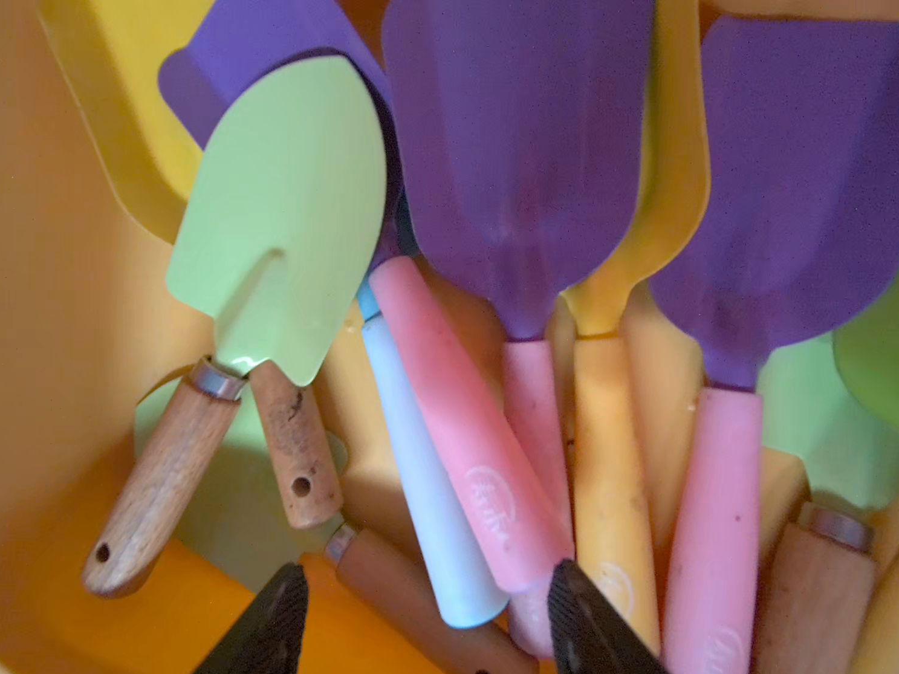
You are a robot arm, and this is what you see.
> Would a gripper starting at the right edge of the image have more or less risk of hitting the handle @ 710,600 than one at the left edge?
more
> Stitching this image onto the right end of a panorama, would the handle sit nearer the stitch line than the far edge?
no
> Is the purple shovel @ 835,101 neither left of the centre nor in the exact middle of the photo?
yes
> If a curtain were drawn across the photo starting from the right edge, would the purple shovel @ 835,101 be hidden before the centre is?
yes
